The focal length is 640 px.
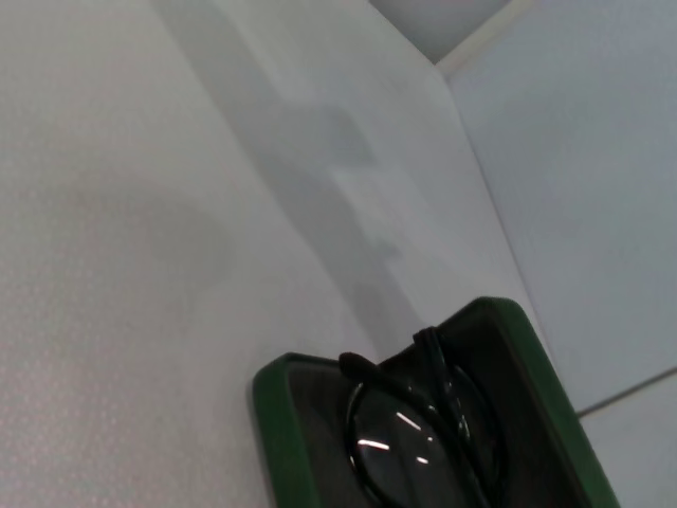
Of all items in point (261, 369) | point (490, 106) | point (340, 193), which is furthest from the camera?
point (490, 106)

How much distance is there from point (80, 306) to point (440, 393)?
0.380 feet

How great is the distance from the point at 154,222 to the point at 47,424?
0.08 m

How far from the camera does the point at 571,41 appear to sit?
20.75 inches

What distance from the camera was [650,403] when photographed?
390mm

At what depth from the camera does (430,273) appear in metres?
0.37

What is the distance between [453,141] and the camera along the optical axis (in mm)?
543

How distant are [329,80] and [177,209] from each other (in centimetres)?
20.5

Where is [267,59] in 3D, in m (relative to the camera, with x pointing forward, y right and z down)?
(0.351, -0.043, -0.107)

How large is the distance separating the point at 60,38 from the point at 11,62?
0.096 ft

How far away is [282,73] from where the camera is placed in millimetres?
357

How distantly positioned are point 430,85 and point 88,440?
0.48 m

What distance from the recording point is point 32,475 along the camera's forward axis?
145 millimetres

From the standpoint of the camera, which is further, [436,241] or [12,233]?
[436,241]

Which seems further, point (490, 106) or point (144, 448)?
point (490, 106)

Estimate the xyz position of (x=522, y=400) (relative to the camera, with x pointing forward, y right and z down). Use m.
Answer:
(0.200, 0.055, 0.045)

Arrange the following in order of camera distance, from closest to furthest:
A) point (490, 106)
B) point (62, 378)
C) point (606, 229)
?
point (62, 378) < point (606, 229) < point (490, 106)

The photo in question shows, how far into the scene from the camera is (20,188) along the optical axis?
183 millimetres

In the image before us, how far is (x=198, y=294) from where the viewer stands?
21.5cm

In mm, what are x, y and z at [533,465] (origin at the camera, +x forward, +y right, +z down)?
(193, 56, 63)

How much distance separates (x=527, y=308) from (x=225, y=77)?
0.898 feet

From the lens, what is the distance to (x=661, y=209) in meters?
0.42

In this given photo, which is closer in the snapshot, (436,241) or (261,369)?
(261,369)
